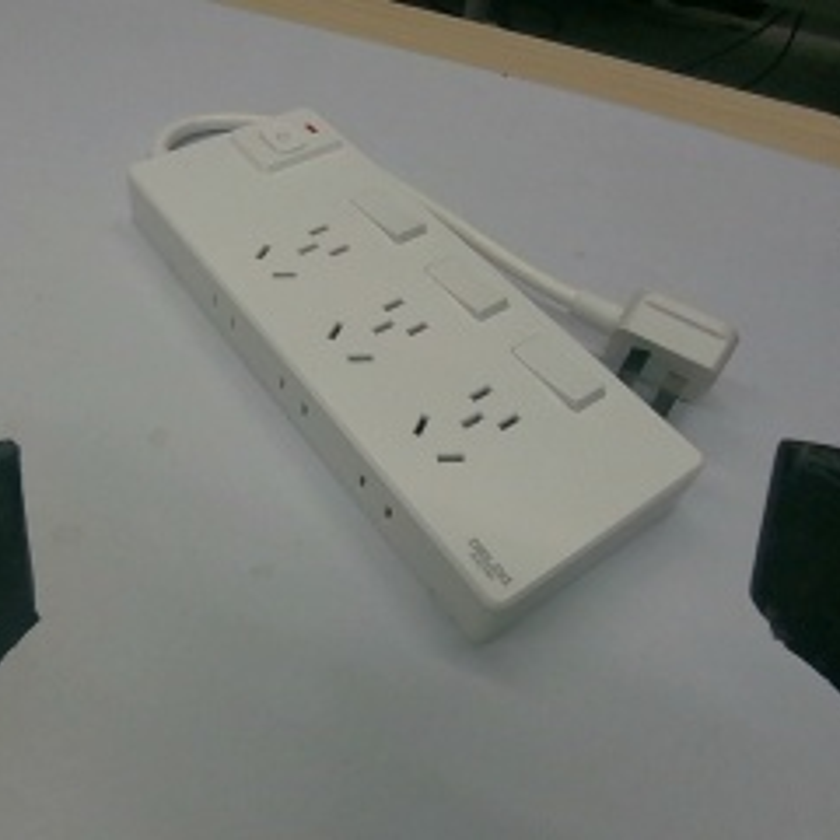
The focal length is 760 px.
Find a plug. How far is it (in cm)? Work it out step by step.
Location: (670, 344)
Edges: (626, 308), (712, 384)
Span in pixels = √((712 - 626)² + (384 - 308)²) = 115 px
Physical span ≈ 3.7 cm
Distance from the camera = focal length × physical span / span in pixels = 760 × 3.7 / 115 = 24.5 cm
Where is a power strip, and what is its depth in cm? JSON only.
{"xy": [505, 463], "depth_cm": 21.8}
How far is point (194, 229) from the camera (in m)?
0.271
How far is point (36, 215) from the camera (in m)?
0.306
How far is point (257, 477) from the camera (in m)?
0.239
